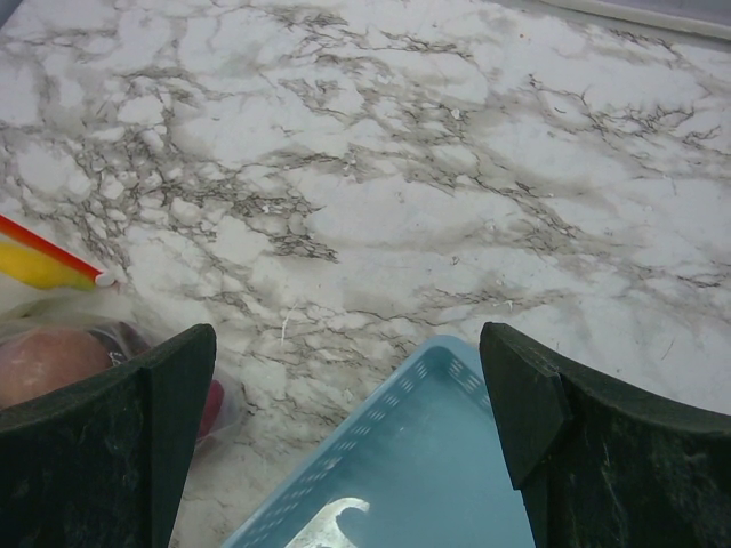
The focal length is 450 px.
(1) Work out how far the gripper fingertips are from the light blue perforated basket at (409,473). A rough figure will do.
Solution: roughly 23 centimeters
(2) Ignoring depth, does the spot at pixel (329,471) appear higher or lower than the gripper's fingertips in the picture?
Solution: lower
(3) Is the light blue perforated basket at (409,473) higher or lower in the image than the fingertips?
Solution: lower
